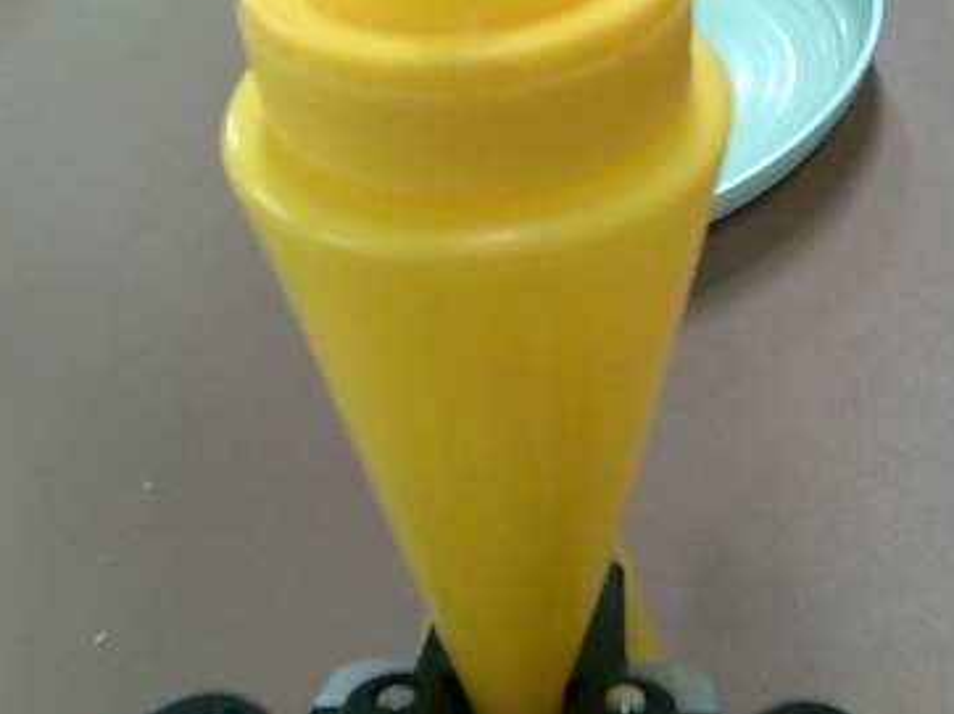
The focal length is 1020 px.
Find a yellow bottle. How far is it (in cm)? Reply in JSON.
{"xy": [478, 125], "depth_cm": 6.8}
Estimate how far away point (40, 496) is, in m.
0.302
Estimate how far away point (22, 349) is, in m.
0.352
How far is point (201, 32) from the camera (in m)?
0.485
